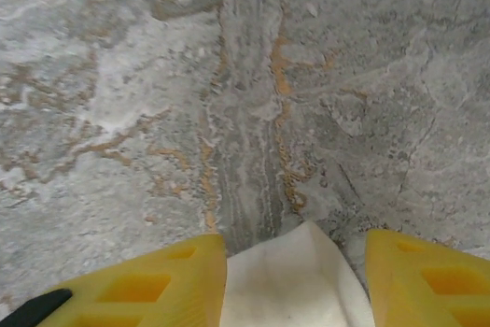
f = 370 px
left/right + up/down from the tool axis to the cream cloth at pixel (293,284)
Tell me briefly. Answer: 0.000m to the left and 0.019m down, roughly.
